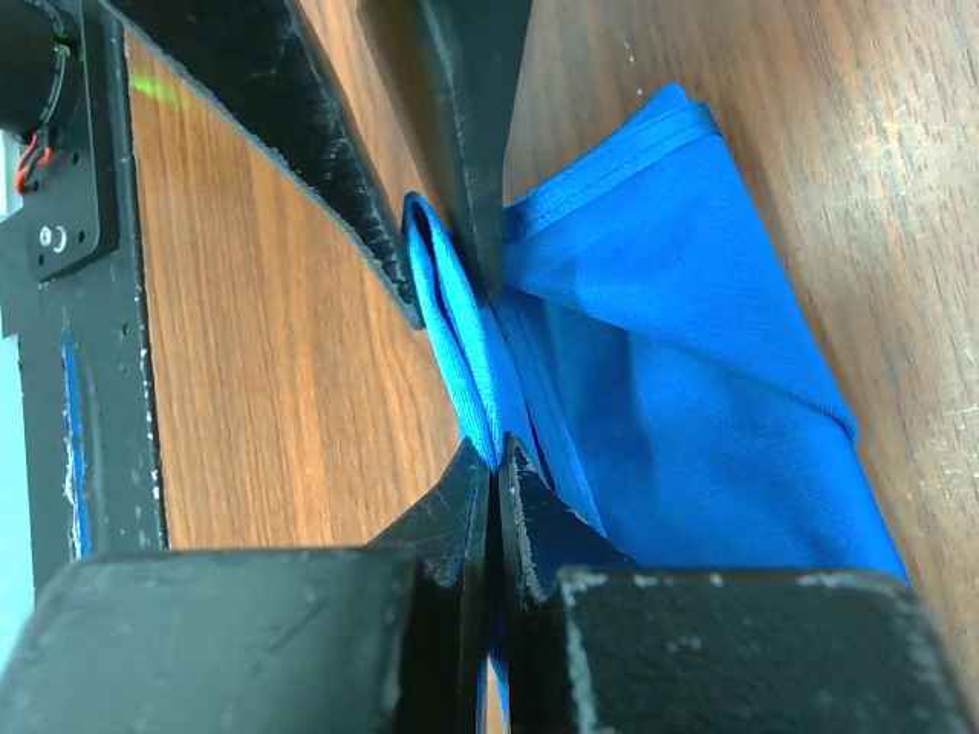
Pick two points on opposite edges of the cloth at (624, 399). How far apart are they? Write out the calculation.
Real size ≈ 7.6 cm
Edges: (485, 458), (805, 323)
Apparent size = √((805 − 485)² + (458 − 323)²) = 347 px
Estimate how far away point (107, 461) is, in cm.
28.5
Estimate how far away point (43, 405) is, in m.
0.311
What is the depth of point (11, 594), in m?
0.322
